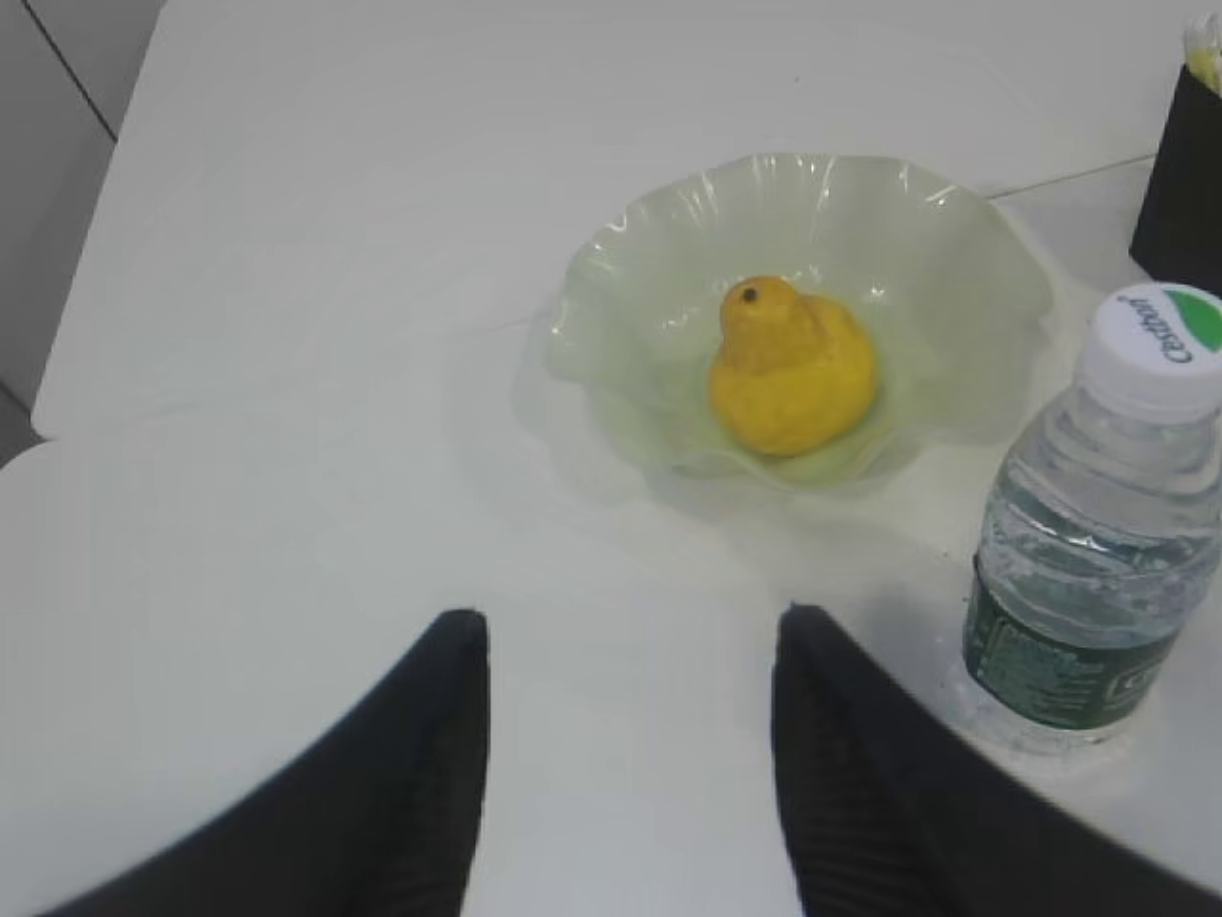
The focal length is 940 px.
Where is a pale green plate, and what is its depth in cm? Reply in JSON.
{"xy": [875, 234], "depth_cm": 48.0}
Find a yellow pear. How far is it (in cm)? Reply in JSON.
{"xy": [795, 367], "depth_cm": 39.0}
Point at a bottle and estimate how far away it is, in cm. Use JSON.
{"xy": [1096, 558], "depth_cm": 25.1}
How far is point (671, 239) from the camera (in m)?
0.489
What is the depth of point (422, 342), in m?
0.530
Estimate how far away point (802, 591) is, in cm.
38.8
